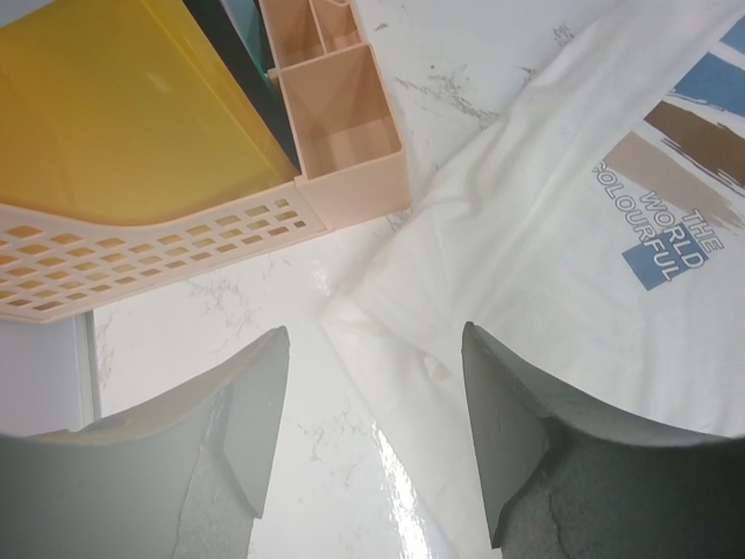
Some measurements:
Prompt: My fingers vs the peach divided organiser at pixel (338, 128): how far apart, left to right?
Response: Roughly 31 millimetres left.

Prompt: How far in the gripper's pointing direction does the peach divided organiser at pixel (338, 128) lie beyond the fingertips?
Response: I'd say 244 millimetres.

